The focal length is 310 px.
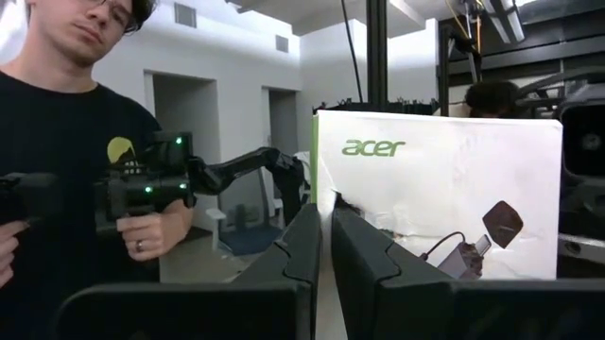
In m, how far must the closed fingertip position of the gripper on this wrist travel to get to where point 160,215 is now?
0.41

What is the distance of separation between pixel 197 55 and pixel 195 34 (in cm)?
25.2

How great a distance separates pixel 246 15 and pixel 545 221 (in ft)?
15.95

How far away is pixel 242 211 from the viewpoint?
311.8 centimetres

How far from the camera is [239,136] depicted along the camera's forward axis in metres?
4.34

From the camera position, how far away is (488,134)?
101 mm

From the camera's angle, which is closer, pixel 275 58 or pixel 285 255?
pixel 285 255

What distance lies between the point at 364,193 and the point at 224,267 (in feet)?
11.64

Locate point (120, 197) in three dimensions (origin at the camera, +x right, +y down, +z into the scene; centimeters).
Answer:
(-24.7, 4.1, 42.0)

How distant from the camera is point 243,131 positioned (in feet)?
14.38

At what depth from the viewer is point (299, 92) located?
5.17 meters

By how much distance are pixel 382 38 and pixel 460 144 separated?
0.64 metres

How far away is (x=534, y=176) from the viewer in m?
0.10

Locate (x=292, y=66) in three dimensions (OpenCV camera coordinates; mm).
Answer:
(-134, -1652, 5005)

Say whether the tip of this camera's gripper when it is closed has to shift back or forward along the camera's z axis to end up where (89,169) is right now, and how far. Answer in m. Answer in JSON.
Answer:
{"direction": "forward", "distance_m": 0.439}

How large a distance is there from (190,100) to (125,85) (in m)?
1.03

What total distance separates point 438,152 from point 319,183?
0.134 ft

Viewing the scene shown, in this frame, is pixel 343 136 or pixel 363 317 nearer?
pixel 363 317

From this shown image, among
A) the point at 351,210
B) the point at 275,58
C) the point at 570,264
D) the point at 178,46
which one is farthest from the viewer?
the point at 275,58

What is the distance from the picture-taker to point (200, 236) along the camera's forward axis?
4348mm

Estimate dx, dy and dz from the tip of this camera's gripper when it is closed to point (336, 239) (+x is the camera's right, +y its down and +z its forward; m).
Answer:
(0.000, 0.003, -0.018)

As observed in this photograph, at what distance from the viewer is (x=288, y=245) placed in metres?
0.07

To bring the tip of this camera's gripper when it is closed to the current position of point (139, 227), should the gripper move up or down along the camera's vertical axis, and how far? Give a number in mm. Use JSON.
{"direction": "down", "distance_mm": 65}

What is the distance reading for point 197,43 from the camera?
3872mm

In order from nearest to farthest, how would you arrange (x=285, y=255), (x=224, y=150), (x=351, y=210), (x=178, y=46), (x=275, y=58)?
(x=285, y=255) → (x=351, y=210) → (x=178, y=46) → (x=224, y=150) → (x=275, y=58)

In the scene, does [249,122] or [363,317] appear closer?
[363,317]

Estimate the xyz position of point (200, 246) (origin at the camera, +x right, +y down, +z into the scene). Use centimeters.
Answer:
(-129.8, 102.2, 399.7)
